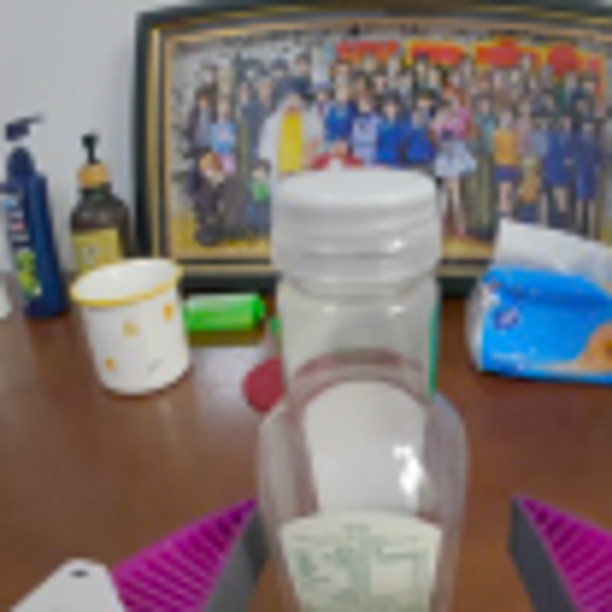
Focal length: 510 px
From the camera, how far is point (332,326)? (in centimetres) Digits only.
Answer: 11.9
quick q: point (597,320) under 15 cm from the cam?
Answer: No.
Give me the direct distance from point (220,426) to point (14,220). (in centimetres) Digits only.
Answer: 36.7
